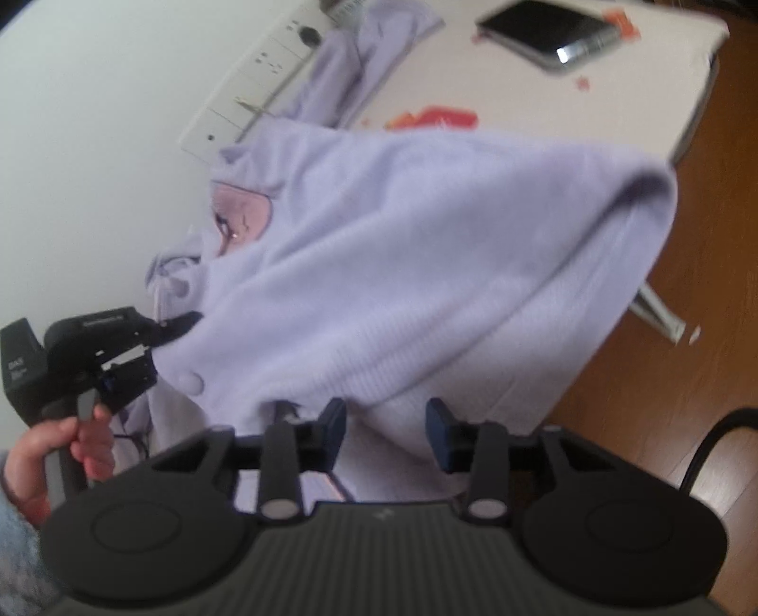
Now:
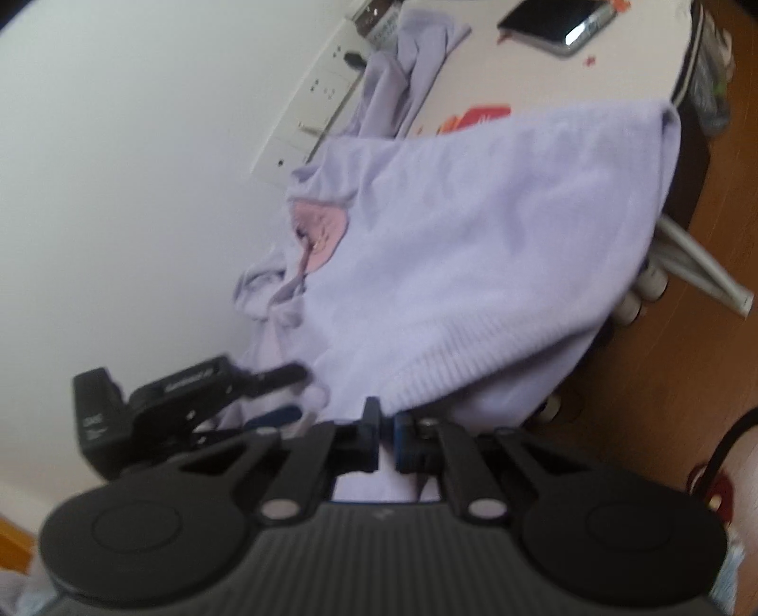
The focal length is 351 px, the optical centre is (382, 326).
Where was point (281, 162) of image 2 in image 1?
[211, 137]
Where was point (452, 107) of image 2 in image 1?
[408, 103]
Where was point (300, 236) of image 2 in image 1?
[219, 222]
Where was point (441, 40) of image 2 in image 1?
[407, 28]
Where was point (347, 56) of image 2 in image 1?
[302, 30]
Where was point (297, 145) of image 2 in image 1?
[231, 120]
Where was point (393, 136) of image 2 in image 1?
[335, 125]
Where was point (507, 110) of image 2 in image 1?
[473, 118]
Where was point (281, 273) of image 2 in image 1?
[196, 258]
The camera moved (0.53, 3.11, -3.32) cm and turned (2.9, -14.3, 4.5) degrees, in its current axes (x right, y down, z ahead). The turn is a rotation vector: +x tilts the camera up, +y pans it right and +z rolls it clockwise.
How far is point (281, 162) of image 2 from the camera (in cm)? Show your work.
Match in image 1: (211, 137)
Lens distortion: too large to triangulate
Depth ≈ 60.3 cm
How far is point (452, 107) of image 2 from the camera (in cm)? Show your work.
Match in image 1: (408, 103)
Lens distortion: too large to triangulate
Depth ≈ 32.6 cm
